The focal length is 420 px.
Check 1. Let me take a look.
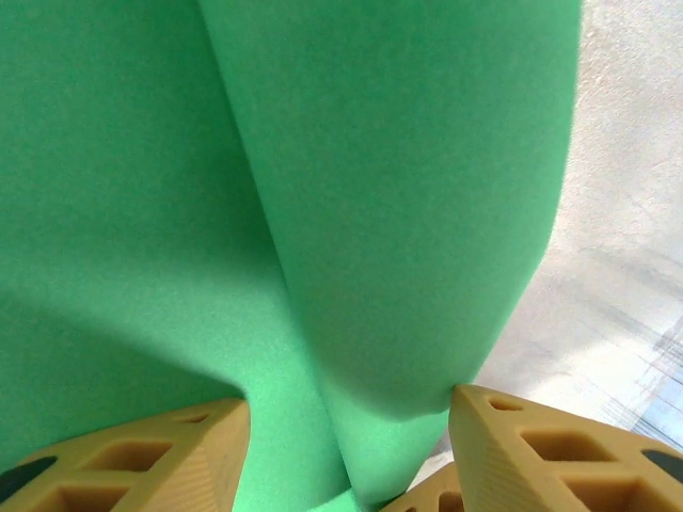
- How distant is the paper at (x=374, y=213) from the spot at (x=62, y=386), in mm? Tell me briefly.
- Estimated: 58 mm.
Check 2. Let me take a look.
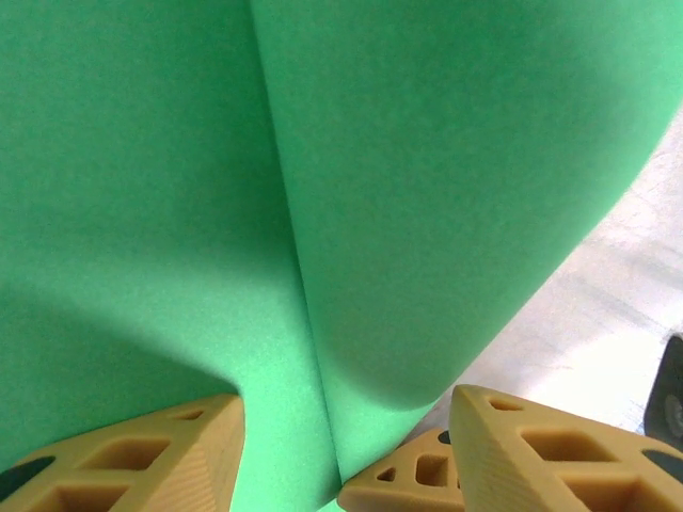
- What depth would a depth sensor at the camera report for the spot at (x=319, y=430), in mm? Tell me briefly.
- It's 115 mm away.
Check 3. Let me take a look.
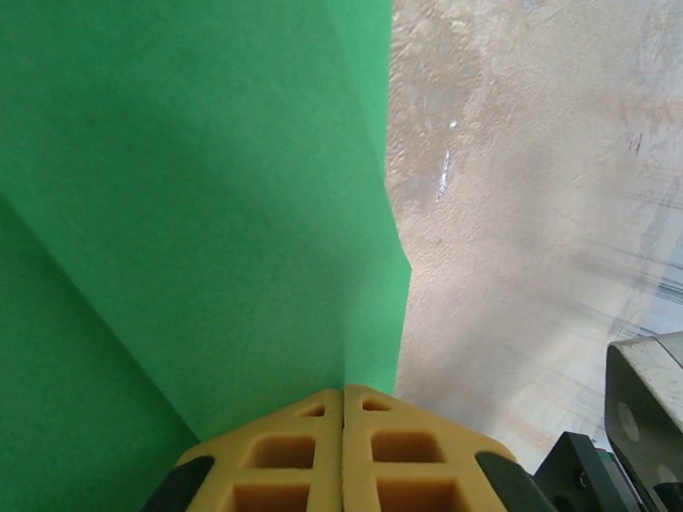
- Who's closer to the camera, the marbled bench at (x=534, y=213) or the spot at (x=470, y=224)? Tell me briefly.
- The nearer one is the spot at (x=470, y=224).
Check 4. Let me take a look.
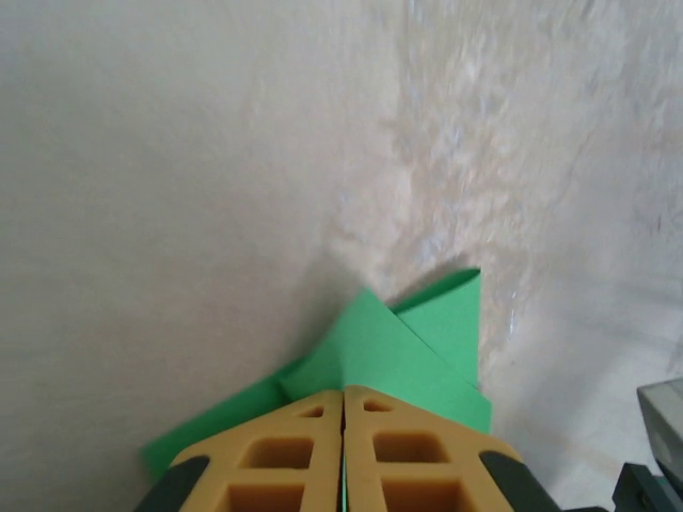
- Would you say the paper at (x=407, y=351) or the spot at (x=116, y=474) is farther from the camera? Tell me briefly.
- The paper at (x=407, y=351) lies farther out.
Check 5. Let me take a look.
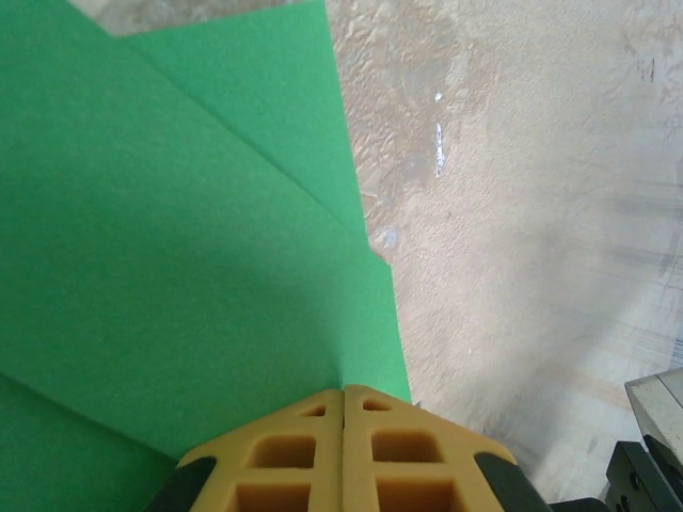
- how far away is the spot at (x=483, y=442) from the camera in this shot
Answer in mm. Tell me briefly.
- It's about 66 mm away.
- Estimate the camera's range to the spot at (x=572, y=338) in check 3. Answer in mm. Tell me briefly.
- I'd estimate 266 mm.
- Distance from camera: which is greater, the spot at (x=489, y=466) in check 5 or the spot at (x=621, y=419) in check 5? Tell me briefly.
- the spot at (x=621, y=419) in check 5
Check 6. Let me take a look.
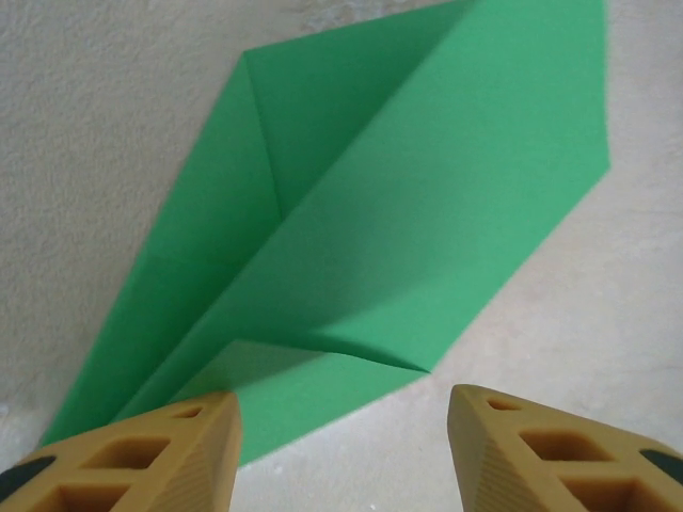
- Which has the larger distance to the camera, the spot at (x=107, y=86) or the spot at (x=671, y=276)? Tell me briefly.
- I think the spot at (x=671, y=276).
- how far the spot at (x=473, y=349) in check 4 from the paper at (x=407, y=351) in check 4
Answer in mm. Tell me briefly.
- I'd say 36 mm.
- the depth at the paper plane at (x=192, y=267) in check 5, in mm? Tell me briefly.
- 62 mm or so.
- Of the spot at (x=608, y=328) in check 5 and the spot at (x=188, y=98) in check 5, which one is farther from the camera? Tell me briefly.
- The spot at (x=608, y=328) in check 5 is deeper.
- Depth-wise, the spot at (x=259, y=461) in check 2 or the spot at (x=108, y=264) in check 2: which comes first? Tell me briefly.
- The spot at (x=108, y=264) in check 2.
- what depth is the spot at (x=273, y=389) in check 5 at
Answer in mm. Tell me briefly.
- I'd say 78 mm.
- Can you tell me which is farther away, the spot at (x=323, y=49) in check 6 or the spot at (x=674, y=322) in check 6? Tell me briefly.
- It would be the spot at (x=674, y=322) in check 6.
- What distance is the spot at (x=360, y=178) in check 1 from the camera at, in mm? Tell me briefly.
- 68 mm, roughly.
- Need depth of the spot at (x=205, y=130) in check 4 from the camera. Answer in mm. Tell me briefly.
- The spot at (x=205, y=130) in check 4 sits about 67 mm away.
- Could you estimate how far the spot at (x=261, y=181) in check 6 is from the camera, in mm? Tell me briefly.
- Approximately 110 mm.
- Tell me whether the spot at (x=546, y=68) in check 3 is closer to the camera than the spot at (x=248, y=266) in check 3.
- No
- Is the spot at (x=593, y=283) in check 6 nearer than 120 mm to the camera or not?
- No
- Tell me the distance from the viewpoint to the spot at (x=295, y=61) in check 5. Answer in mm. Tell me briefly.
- 68 mm.
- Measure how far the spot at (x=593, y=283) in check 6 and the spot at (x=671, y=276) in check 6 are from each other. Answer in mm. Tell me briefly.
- Just about 70 mm.
